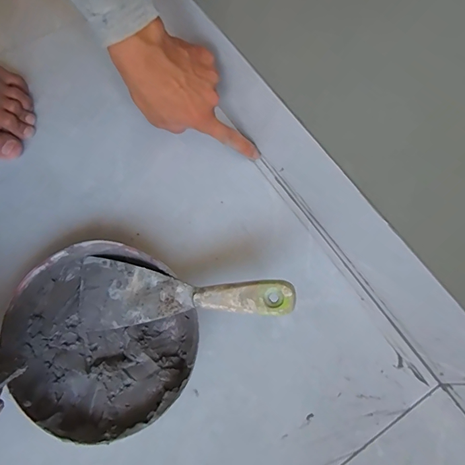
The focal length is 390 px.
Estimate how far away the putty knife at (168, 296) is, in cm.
35.9
